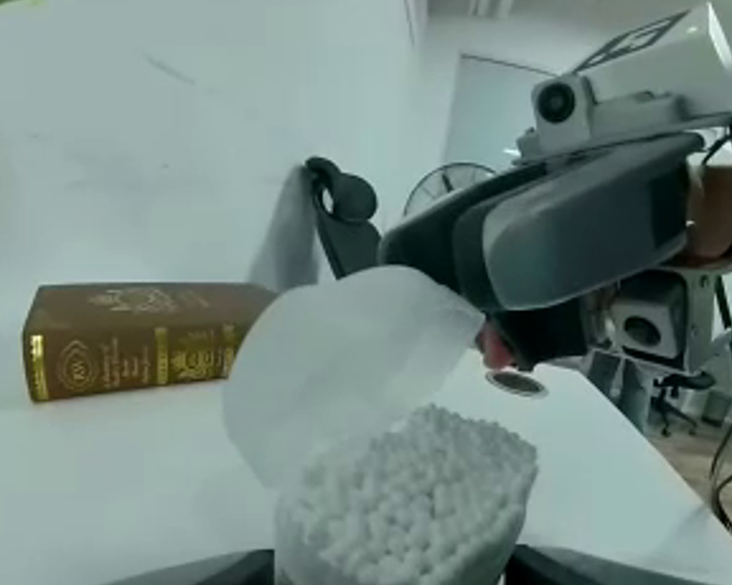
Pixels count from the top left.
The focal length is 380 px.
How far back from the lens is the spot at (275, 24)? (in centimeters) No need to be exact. about 74 centimeters
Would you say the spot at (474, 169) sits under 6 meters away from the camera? yes
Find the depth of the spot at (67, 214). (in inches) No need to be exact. about 15 inches
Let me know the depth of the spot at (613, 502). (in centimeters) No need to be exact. about 18 centimeters
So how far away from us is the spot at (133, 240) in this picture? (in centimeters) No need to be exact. about 49 centimeters
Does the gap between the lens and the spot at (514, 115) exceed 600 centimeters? no
